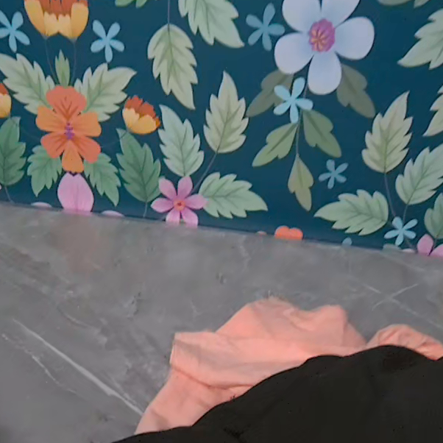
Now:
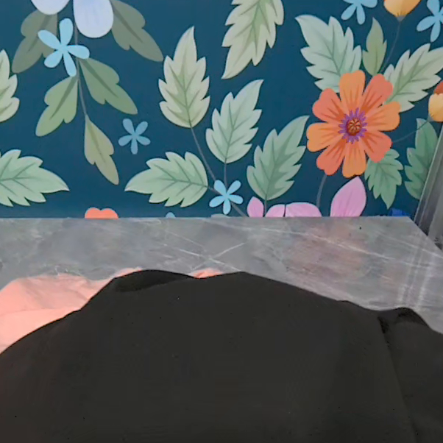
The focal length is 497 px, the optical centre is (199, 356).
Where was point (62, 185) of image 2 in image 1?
[263, 205]
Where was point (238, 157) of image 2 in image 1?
[420, 201]
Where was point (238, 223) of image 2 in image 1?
[410, 260]
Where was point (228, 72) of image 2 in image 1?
[430, 131]
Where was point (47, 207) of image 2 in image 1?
[246, 222]
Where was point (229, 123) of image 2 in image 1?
[419, 172]
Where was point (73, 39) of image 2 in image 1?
[302, 94]
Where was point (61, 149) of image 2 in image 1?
[269, 177]
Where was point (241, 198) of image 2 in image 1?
[415, 234]
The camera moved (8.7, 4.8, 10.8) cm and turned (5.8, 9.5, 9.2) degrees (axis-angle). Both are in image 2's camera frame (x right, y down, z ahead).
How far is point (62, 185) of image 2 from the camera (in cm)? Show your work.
In image 1: (263, 205)
Lens distortion: small, but non-square pixels can throw off triangulation
Depth ≈ 47.2 cm
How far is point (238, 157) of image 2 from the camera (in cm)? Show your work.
In image 1: (420, 201)
Lens distortion: small, but non-square pixels can throw off triangulation
Depth ≈ 47.5 cm
